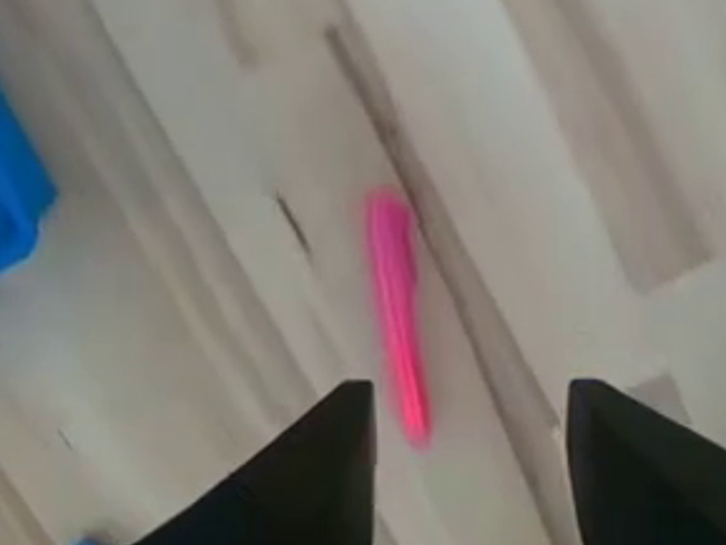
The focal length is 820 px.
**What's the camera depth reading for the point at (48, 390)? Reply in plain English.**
In this image, the depth of the point at (48, 390) is roughly 28.9 cm.

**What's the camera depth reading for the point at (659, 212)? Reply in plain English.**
In this image, the depth of the point at (659, 212) is roughly 26.6 cm.

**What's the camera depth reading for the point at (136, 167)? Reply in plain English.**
In this image, the depth of the point at (136, 167) is roughly 27.0 cm.

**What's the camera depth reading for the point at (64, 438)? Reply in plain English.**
In this image, the depth of the point at (64, 438) is roughly 29.3 cm.

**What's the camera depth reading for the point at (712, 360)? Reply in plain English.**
In this image, the depth of the point at (712, 360) is roughly 27.5 cm.

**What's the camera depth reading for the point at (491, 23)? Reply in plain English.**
In this image, the depth of the point at (491, 23) is roughly 25.6 cm.

